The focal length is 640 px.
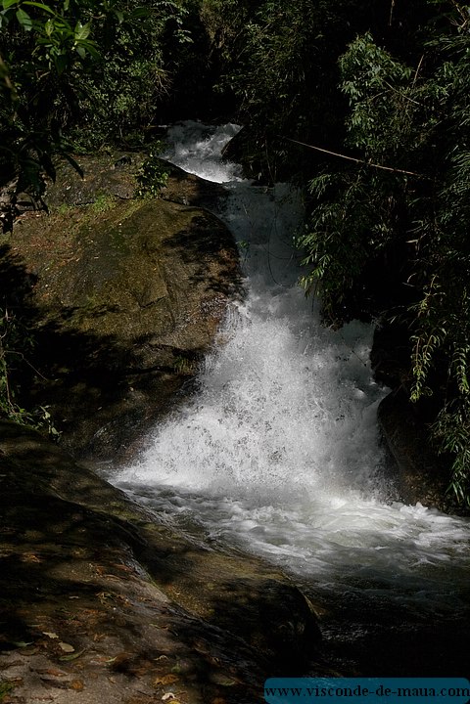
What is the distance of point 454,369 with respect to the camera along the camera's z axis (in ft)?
20.0

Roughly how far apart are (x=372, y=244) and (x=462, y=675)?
4.67 m

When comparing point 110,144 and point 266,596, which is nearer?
point 266,596

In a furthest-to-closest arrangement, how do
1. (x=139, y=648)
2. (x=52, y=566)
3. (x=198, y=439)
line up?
1. (x=198, y=439)
2. (x=52, y=566)
3. (x=139, y=648)

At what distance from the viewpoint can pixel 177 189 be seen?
12734 millimetres

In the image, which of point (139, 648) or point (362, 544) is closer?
point (139, 648)

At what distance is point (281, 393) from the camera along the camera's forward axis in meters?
9.62

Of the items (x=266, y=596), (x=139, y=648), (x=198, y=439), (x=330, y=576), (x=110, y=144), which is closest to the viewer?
(x=139, y=648)

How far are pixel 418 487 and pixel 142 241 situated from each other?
21.4ft

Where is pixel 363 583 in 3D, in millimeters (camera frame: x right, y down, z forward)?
(1093, 1966, 5426)

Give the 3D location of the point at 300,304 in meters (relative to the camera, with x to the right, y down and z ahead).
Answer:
(1.08, -0.79, 10.62)

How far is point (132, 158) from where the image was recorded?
42.3 ft

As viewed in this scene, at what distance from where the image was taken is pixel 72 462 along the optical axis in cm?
609

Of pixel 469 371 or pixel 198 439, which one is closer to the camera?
pixel 469 371

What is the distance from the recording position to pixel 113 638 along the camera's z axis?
282 cm

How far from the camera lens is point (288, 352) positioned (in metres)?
10.1

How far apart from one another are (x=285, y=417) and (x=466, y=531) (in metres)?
3.27

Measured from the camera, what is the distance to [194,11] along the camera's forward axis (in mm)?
16219

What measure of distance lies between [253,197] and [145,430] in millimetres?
5625

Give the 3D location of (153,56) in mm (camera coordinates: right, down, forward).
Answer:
(-1592, -5767, 12445)

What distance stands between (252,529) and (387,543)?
1373 mm

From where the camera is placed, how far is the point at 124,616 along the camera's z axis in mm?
3057

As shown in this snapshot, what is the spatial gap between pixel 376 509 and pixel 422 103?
14.7ft
